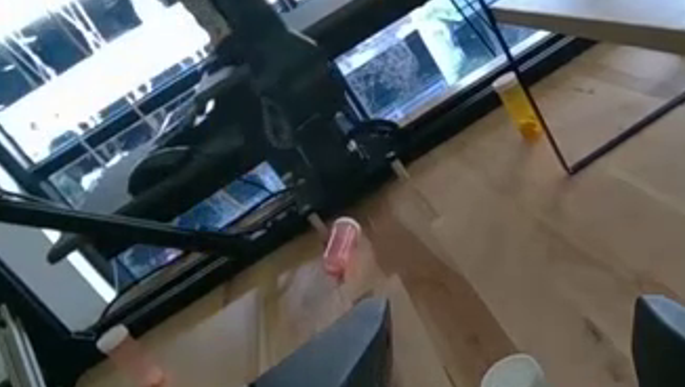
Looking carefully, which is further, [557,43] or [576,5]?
[557,43]

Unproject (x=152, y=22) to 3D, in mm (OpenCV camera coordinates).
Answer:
(-923, -854, 3625)

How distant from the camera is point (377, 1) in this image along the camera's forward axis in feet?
3.585

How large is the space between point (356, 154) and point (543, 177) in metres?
0.262

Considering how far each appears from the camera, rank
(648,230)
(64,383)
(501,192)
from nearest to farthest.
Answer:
(648,230), (501,192), (64,383)

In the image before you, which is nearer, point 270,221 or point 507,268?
point 507,268

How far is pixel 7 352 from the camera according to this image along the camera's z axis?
74.0cm

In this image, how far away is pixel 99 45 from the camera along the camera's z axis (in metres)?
3.629

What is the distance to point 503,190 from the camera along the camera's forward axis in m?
0.575

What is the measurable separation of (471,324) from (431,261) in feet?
0.357

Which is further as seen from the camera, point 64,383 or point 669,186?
point 64,383

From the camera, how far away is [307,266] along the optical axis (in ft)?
2.218

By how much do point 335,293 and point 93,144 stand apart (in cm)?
340.4

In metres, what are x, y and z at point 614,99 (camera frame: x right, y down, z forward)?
(0.250, -0.086, 0.596)

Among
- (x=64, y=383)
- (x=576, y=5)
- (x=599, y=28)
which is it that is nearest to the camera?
(x=599, y=28)

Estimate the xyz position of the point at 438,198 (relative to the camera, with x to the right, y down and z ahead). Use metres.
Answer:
(0.092, 0.005, 0.637)

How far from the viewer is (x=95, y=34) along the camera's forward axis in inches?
142.17

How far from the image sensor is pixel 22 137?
3.726 meters

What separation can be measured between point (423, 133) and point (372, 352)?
701 millimetres

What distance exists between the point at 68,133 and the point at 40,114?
0.491 feet

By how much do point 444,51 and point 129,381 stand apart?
310.5 centimetres

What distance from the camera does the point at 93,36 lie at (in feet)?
11.874

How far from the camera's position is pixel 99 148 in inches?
147.83
